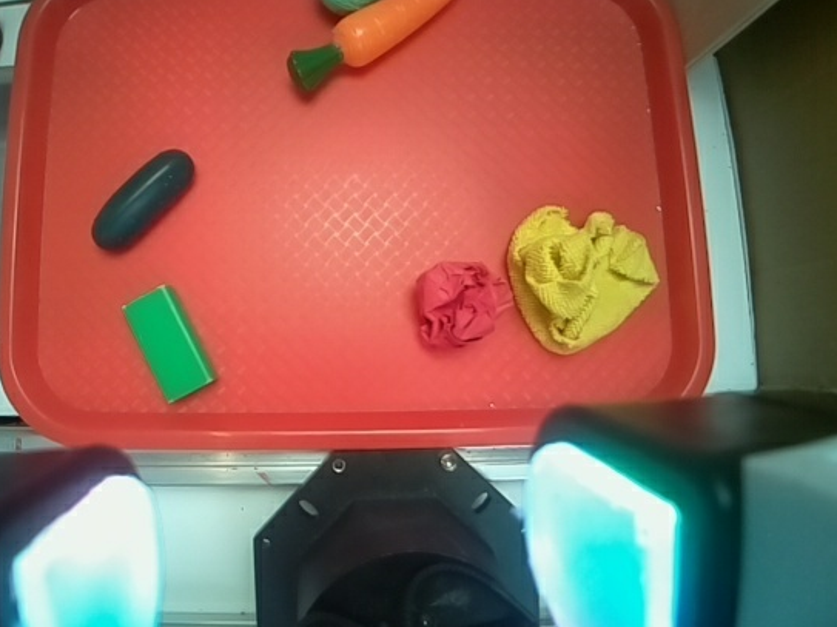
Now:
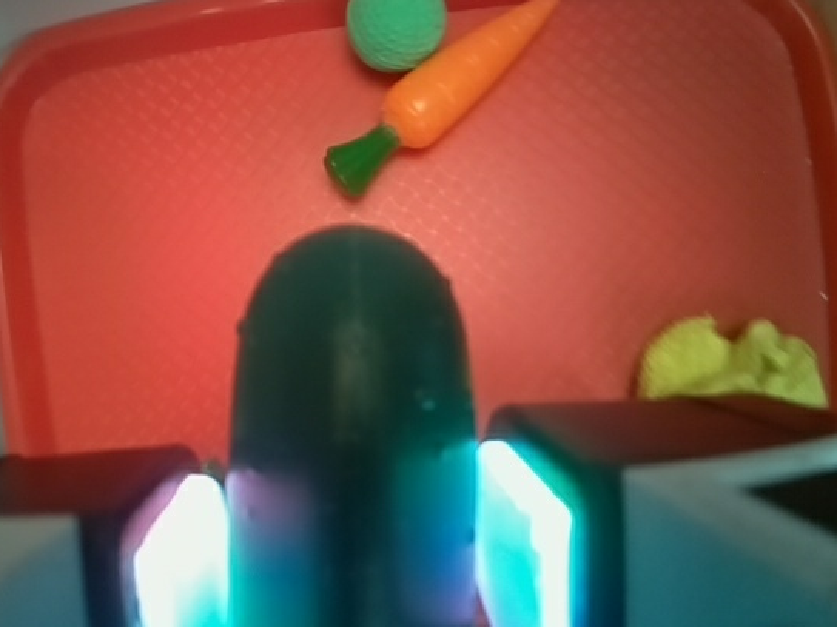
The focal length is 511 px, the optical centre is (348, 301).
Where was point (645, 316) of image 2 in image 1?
[515, 206]
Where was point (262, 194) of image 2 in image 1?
[238, 92]
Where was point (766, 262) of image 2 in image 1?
[611, 178]
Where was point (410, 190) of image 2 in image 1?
[349, 99]
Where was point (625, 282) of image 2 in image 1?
[502, 180]
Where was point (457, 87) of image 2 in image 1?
[387, 25]
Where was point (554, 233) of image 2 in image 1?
[451, 140]
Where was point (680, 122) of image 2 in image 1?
[549, 73]
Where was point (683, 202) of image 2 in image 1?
[548, 128]
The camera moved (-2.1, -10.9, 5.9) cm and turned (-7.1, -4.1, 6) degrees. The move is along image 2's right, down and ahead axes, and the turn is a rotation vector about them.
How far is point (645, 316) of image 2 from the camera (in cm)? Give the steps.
In image 1: (515, 206)
Lens distortion: small
Without the rotation = (515, 206) rotated by (7.1, 4.1, -6) degrees = (548, 115)
Shift in y = 115 - 316 = -201 px
Pixels from centre = 115 - 301 = -186 px
Depth = (focal length · move down - pixels from centre · move ahead) / shift = (511 · (-10.9) - (-186) · 5.9) / (-201) = (-5569.9 - (-1097.4)) / (-201) = -4472.5 / (-201) = 22.3 cm
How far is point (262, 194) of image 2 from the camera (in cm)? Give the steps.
In image 1: (238, 92)
Lens distortion: small
Without the rotation = (238, 92) rotated by (7.1, 4.1, -6) degrees = (245, 29)
Shift in y = 29 - 194 = -165 px
Pixels from centre = 29 - 301 = -272 px
Depth = (focal length · move down - pixels from centre · move ahead) / shift = (511 · (-10.9) - (-272) · 5.9) / (-165) = (-5569.9 - (-1604.8)) / (-165) = -3965.1 / (-165) = 24.0 cm
